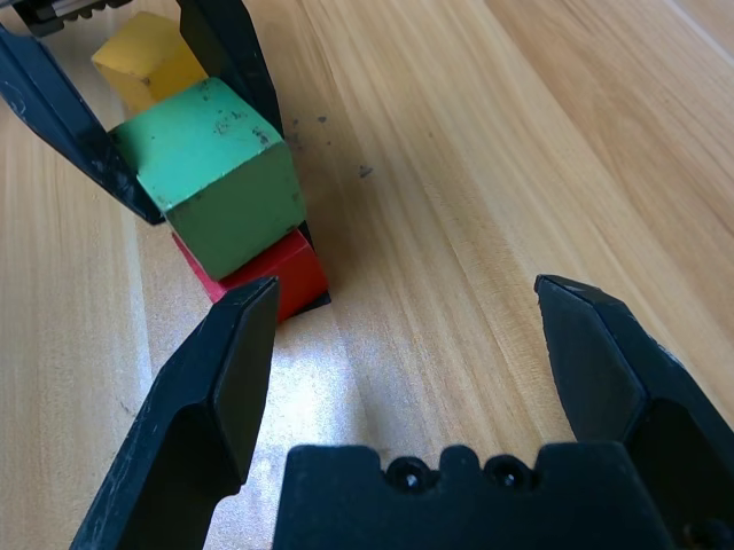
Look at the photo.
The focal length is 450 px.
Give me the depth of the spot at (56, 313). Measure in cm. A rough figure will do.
Around 20 centimetres.
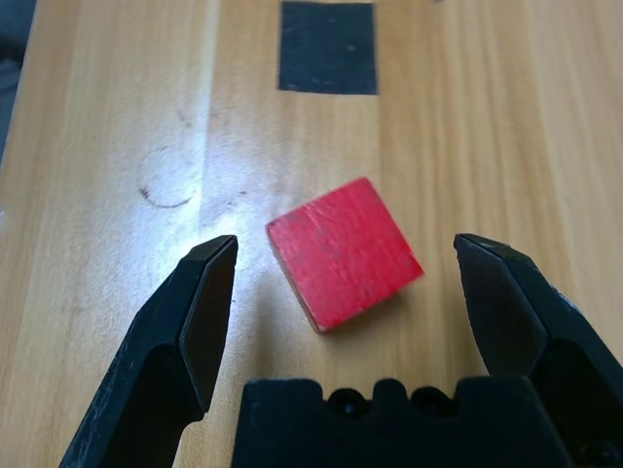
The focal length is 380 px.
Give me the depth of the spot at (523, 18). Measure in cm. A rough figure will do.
Around 20 centimetres.
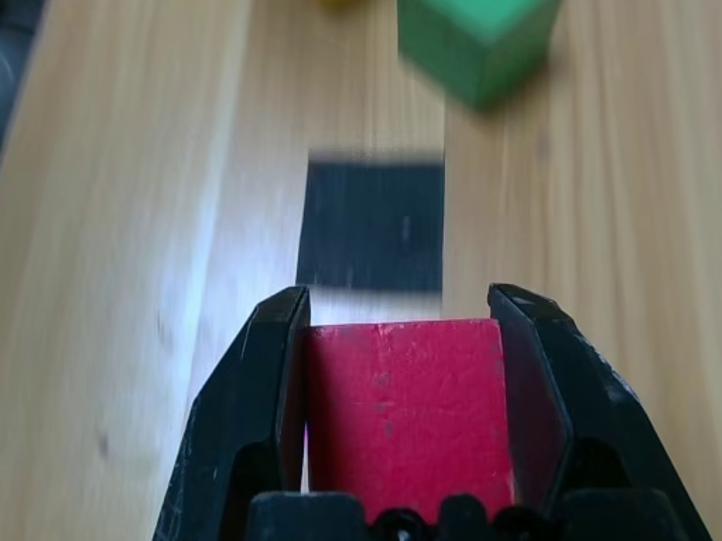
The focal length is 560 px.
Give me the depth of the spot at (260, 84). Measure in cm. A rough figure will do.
Around 22 centimetres.
